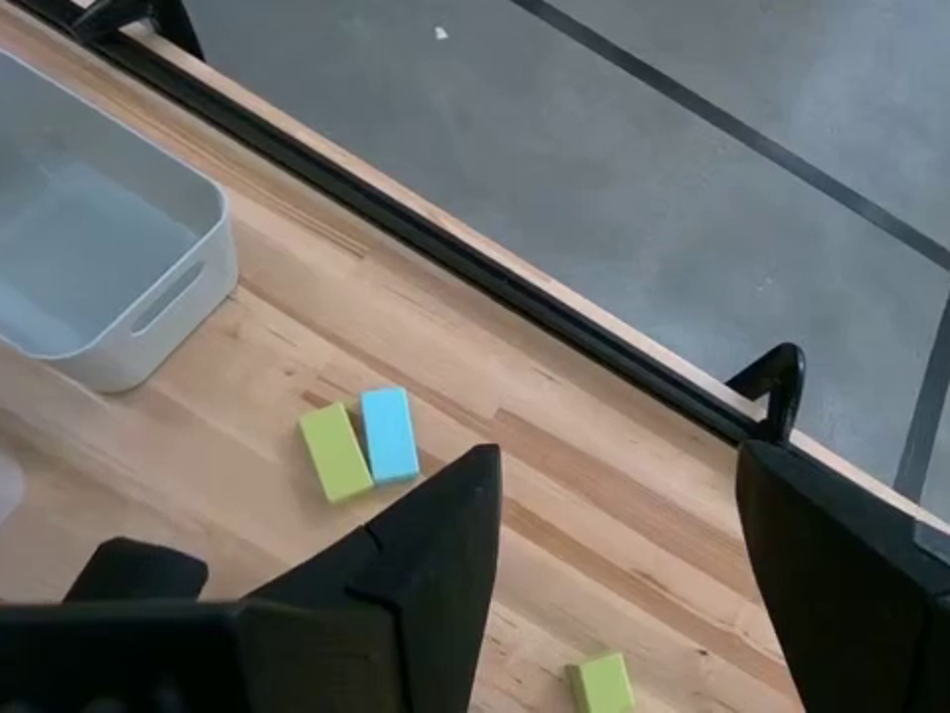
left or right from the fingertips to the yellow-green block located at 323,424 = left
fingertip approach distance the yellow-green block located at 323,424 (millimetres) = 280
